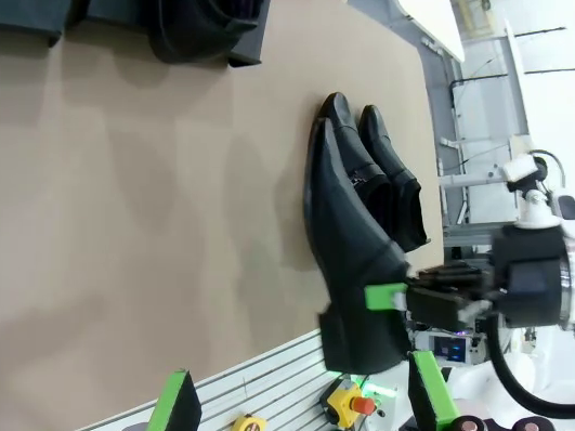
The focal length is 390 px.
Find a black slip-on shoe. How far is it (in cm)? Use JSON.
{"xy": [368, 180], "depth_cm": 54.6}
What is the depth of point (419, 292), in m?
0.32
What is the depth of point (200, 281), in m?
0.44
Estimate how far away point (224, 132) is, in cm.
46.0
